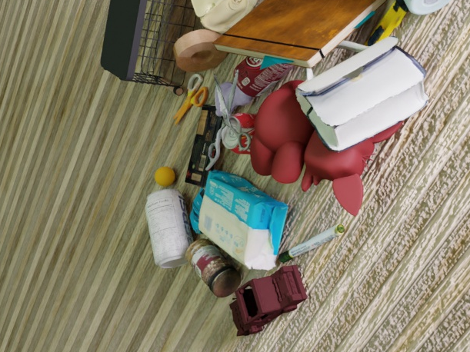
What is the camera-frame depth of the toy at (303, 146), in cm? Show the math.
Edges: (255, 114), (366, 163)
Physical span across the view ~ 16.9 cm
Span in the image = sqrt((366 - 255)**2 + (163 - 114)**2) = 121 px
Focal length ~ 710 px
Distance from the camera = focal length * physical span / span in the image = 710 * 16.9 / 121 = 99.2 cm
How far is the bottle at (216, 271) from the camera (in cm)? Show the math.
Edges: (193, 241), (234, 292)
Physical span across the view ~ 11.5 cm
Span in the image = sqrt((234 - 193)**2 + (292 - 241)**2) = 65 px
Distance from the camera = focal length * physical span / span in the image = 710 * 11.5 / 65 = 125.6 cm
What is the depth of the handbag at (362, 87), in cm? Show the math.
Edges: (311, 123), (420, 65)
Physical span across the view ~ 16.2 cm
Span in the image = sqrt((420 - 311)**2 + (123 - 65)**2) = 123 px
Distance from the camera = focal length * physical span / span in the image = 710 * 16.2 / 123 = 93.5 cm
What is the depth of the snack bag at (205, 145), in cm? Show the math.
Edges: (216, 106), (197, 186)
Physical span across the view ~ 14.9 cm
Span in the image = sqrt((216 - 197)**2 + (186 - 106)**2) = 82 px
Distance from the camera = focal length * physical span / span in the image = 710 * 14.9 / 82 = 129.0 cm
